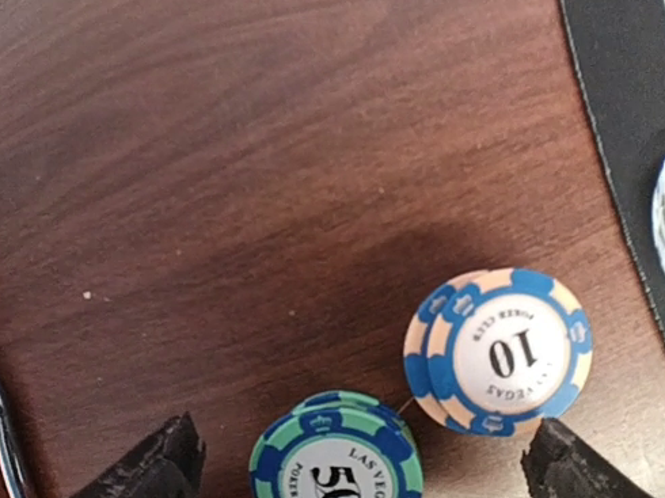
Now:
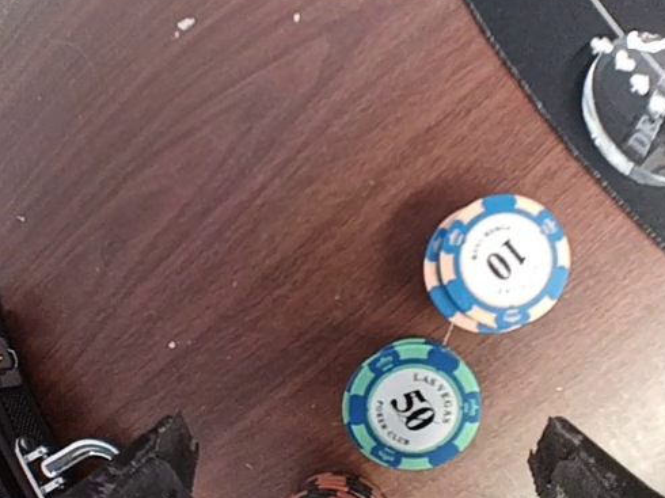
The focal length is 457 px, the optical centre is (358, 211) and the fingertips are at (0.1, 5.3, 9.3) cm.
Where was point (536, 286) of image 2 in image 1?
[535, 399]
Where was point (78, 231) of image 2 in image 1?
[32, 126]
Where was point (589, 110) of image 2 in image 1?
[662, 199]
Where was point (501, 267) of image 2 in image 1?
[503, 362]
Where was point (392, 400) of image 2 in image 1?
[314, 468]
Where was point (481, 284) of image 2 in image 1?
[471, 372]
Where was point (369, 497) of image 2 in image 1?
out of view
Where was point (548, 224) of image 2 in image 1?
[579, 329]
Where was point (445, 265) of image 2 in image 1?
[438, 334]
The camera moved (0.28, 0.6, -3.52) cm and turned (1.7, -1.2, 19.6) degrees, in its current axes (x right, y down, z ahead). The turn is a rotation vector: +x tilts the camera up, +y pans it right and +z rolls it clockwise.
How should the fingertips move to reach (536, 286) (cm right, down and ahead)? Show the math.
Same point in image 1: (535, 399)
Lens distortion: too large to triangulate
Estimated depth: about 12.8 cm
Right of the camera: about 5.3 cm
Down from the camera: about 2.2 cm
Offset = (right, down, depth) - fingertips = (5.3, 2.2, 12.8) - (0.1, 5.3, 9.3) = (5.2, -3.1, 3.5) cm
Is that point where the fingertips would close? no
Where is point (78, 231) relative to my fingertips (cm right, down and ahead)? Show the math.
Same point in image 1: (32, 126)
Lens distortion: too large to triangulate
Estimated depth: about 18.1 cm
Right of the camera: about -12.8 cm
Down from the camera: about 0.9 cm
Offset = (right, down, depth) - fingertips = (-12.8, 0.9, 18.1) - (0.1, 5.3, 9.3) = (-12.9, -4.4, 8.8) cm
Is that point where the fingertips would close? no
